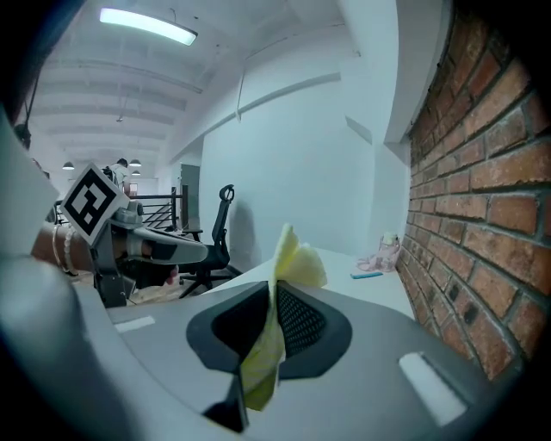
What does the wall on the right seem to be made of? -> It seems to be made of brick.
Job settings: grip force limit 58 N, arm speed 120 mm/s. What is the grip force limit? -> The grip force limit is 58 N.
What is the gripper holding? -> The gripper is holding a thin, yellow, cloth-like piece.
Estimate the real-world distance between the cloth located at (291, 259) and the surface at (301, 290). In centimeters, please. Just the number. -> 3.0
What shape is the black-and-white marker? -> The marker is square, tilted to look like a diamond.
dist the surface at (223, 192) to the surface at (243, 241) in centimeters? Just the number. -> 61.2
